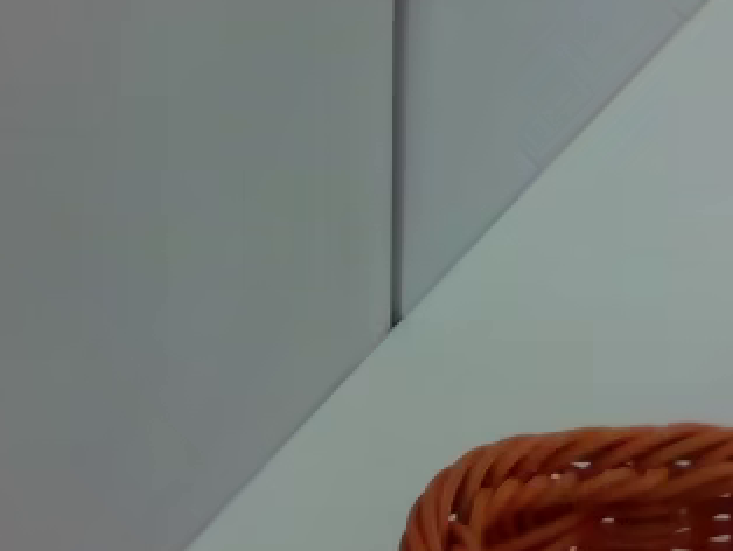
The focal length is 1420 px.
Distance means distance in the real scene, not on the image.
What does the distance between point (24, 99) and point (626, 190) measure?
335 mm

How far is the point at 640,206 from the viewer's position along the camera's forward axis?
0.55 metres

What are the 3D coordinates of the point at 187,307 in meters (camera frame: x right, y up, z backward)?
(-0.043, -0.008, -0.344)

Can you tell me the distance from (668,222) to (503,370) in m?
0.10

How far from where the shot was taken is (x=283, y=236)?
37.6 centimetres

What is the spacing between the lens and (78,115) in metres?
0.28

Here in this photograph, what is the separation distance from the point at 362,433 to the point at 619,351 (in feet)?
0.31

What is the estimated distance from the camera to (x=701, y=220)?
21.32 inches

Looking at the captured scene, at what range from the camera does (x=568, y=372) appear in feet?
1.57

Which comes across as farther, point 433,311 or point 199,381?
point 433,311

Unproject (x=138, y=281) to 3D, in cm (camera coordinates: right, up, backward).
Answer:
(-5.2, -0.1, -32.0)

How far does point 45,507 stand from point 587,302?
0.24m

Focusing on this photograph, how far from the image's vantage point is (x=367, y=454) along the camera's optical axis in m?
0.45

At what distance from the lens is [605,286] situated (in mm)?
510

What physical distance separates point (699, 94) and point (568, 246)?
100mm

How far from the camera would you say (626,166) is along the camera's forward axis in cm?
56.3

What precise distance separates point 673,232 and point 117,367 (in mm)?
271

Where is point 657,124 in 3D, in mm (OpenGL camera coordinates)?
(112, 59, -575)

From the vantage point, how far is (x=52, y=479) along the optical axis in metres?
0.32
